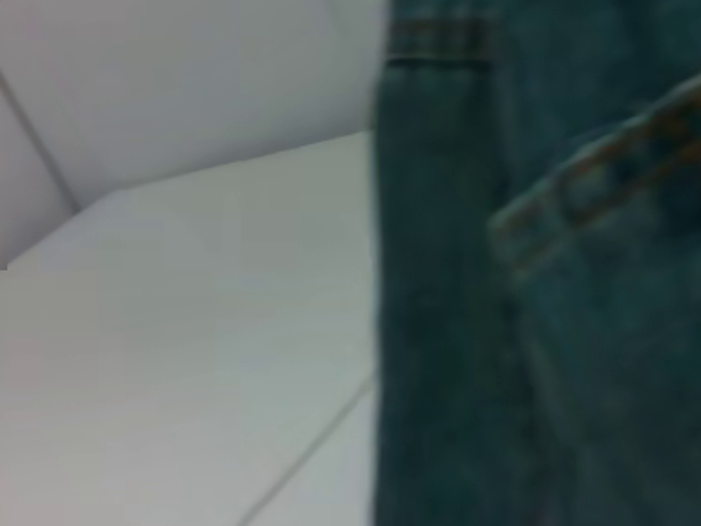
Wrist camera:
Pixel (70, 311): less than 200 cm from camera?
yes
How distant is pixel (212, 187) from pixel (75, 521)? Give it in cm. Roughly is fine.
46 cm
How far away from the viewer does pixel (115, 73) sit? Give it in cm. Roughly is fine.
97 cm
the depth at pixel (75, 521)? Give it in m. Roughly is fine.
0.49 m
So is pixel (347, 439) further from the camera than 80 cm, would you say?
no
